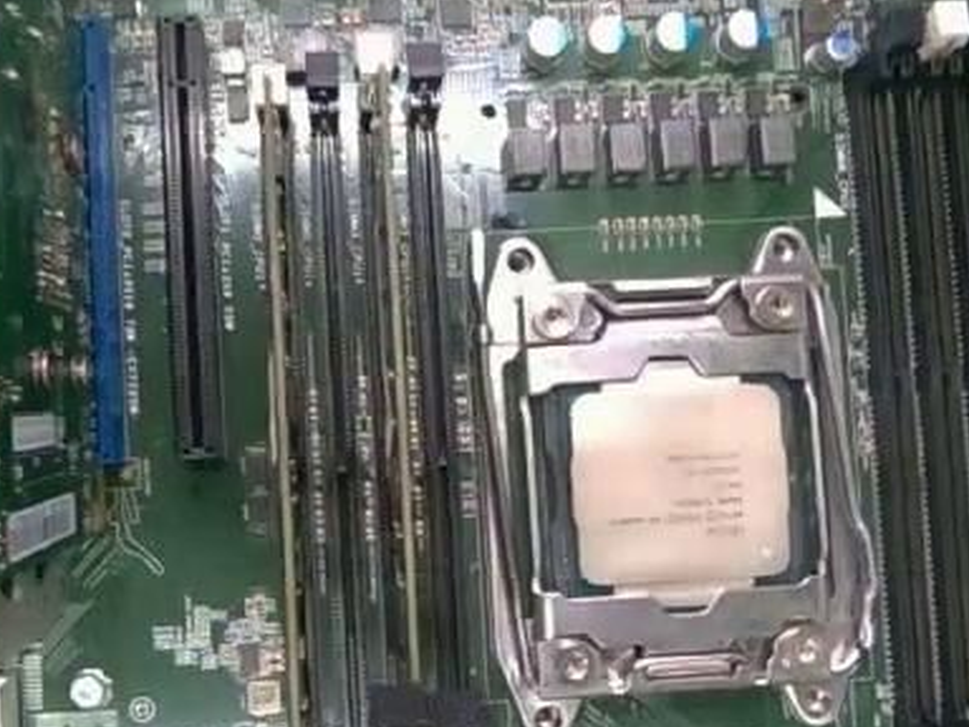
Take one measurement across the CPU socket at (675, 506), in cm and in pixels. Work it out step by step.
Real size: about 8.2 cm
Endpoints: (662, 281), (686, 686)
Size in the image = sqrt((686 - 662)^2 + (686 - 281)^2) = 406 px
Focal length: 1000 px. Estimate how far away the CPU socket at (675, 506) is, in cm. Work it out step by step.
Depth = focal length * real size / size in the image = 1000 * 8.2 / 406 = 20.2 cm
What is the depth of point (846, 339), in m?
0.209
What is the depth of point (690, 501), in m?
0.199
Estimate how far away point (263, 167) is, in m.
0.205
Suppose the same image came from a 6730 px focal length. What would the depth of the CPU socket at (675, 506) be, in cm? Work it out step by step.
Depth = focal length * real size / size in the image = 6730 * 8.2 / 406 = 135.9 cm
